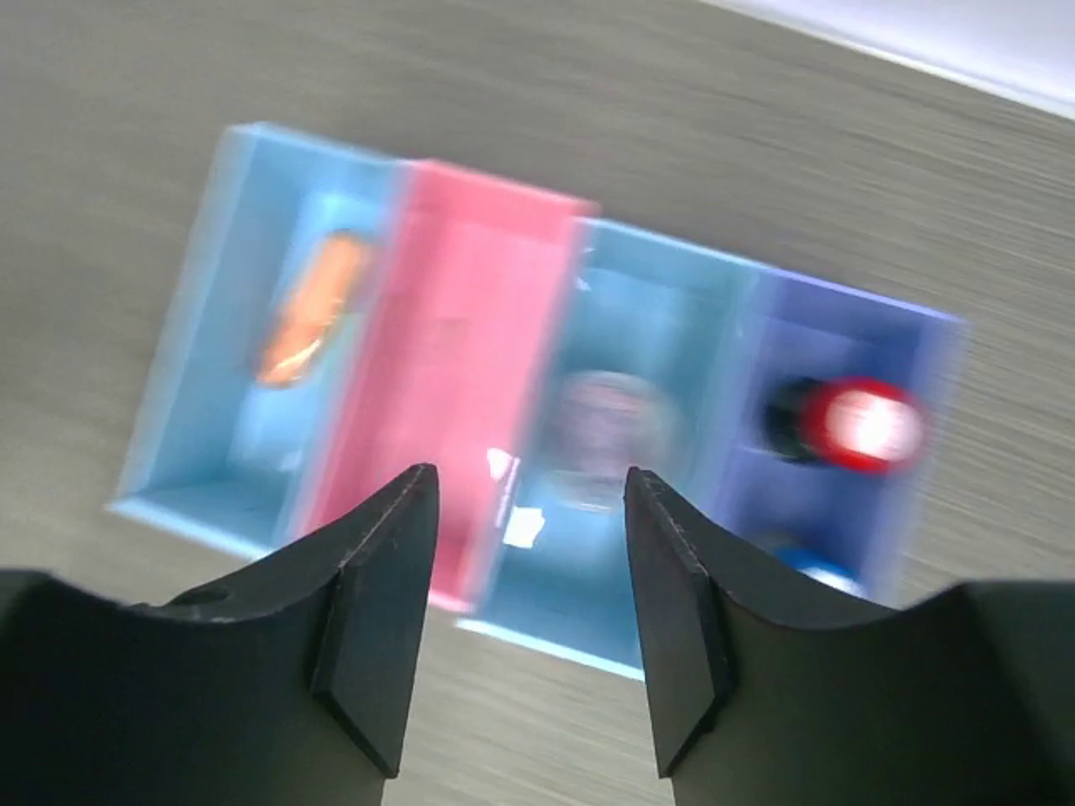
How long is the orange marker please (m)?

Roughly 0.083 m

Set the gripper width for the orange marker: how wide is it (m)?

Roughly 0.026 m

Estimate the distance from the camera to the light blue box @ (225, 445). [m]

Roughly 0.327 m

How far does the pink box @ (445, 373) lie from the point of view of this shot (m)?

Roughly 0.329 m

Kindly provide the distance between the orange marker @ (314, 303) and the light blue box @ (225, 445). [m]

Roughly 0.085 m

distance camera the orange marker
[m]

Roughly 0.321 m

